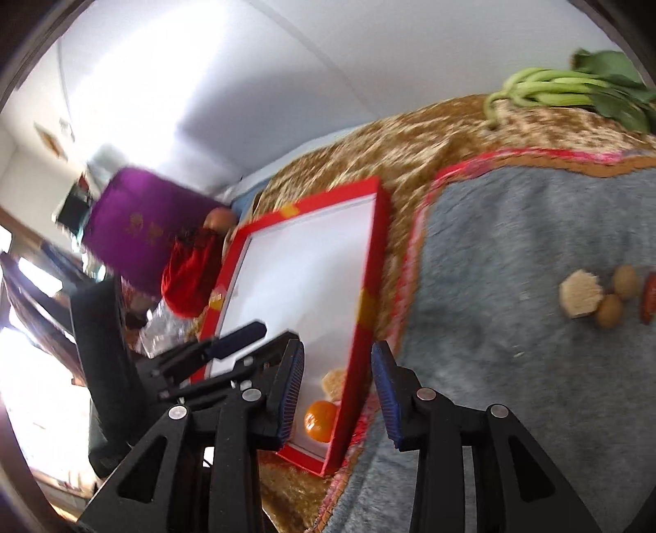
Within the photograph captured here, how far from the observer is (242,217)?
1.625 feet

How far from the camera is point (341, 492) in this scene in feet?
0.454

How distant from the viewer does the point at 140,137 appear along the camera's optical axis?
47.9 cm

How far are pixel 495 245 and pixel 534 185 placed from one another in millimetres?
59

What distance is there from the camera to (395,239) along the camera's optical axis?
0.216m

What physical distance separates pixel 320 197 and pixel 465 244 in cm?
17.3

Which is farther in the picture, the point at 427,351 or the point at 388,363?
the point at 427,351

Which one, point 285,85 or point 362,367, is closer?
point 362,367

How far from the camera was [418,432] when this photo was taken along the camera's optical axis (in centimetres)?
6.4

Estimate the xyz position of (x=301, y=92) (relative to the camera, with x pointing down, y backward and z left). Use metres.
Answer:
(-0.285, -0.298, 0.049)

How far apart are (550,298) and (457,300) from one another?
0.068 metres

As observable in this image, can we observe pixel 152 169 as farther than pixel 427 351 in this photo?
Yes

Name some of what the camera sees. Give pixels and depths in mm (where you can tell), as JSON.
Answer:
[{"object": "grey mat", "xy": [512, 246], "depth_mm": 141}, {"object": "purple bag", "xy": [139, 229], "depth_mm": 398}, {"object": "red date", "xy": [647, 295]}, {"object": "pale ball", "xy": [333, 381], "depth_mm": 185}, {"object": "orange", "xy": [322, 420], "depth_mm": 166}]

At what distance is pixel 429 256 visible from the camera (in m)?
0.178

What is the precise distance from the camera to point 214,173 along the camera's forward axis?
24.45 inches

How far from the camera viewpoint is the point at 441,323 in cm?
16.3

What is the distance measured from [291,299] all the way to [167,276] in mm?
291

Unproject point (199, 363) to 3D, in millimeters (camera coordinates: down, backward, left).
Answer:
(67, -181, 112)
